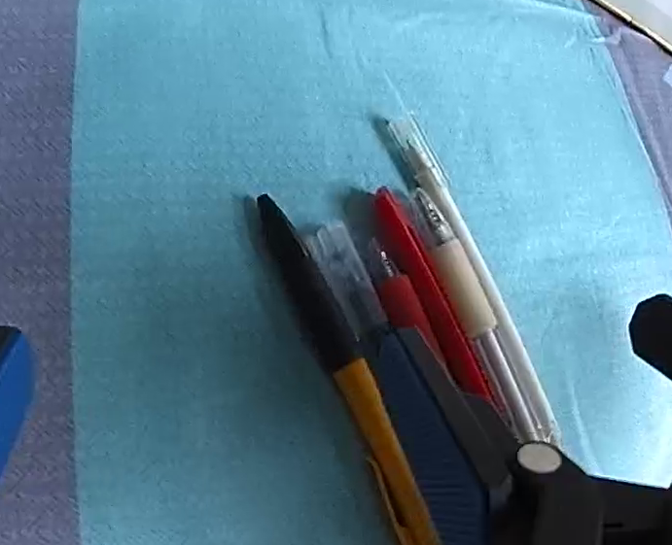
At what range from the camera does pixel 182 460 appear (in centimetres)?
14.1

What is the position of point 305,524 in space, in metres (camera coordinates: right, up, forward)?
(-0.005, -0.067, 0.148)

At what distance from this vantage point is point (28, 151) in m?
0.146

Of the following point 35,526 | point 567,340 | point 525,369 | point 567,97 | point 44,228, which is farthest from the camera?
point 567,97

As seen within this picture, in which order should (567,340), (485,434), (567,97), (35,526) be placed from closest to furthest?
(485,434)
(35,526)
(567,340)
(567,97)

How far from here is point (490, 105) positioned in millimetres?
222

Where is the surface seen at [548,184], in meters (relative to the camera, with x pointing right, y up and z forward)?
(0.084, 0.032, 0.222)

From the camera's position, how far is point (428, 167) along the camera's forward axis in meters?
0.191

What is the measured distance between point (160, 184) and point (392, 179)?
7.4cm

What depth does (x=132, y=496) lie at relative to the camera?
0.133 metres

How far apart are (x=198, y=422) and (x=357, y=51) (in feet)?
0.451

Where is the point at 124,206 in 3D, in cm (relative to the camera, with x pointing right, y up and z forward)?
(-5.7, 1.7, 15.4)

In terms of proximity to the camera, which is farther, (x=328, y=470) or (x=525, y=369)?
(x=525, y=369)

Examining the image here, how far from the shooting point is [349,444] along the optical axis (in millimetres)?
160

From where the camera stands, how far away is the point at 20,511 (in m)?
0.121

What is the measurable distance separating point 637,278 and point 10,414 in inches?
9.00

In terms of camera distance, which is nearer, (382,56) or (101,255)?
(101,255)

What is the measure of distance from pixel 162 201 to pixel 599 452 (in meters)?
0.171

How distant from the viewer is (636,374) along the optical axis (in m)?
0.212

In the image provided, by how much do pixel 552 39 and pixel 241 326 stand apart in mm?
201

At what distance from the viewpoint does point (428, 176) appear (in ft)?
0.623

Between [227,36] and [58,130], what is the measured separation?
6.6 cm

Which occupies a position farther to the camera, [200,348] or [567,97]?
[567,97]
